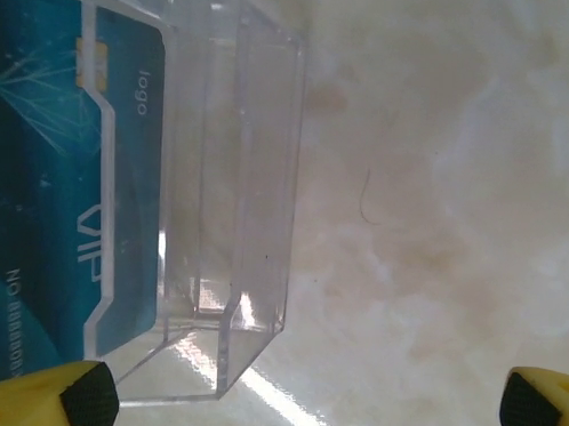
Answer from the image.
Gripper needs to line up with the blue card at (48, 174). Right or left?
left
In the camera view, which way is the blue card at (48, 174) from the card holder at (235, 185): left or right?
left
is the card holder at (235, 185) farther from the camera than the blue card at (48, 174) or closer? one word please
farther
